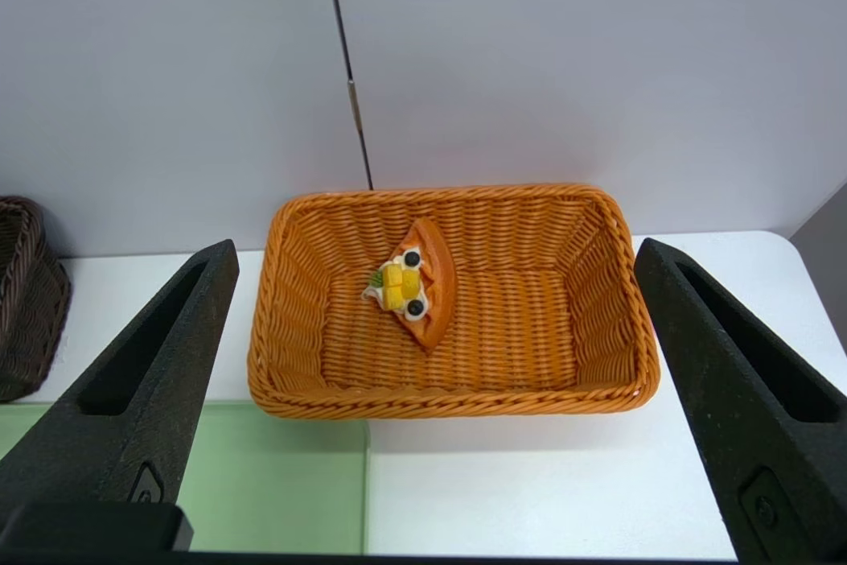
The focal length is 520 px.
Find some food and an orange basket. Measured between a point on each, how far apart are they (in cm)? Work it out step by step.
Food: at (412, 286), depth ≈ 42.1 cm
Orange basket: at (548, 348), depth ≈ 45.7 cm
Gap across the image ≈ 13.3 cm
Depth gap = 45.7 − 42.1 = 3.6 cm
Total distance = √(gap across the image² + depth gap²) = √(13.3² + 3.6²) = 13.8 cm
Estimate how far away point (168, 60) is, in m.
0.352
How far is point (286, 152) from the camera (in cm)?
42.6
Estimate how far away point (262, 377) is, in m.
0.388
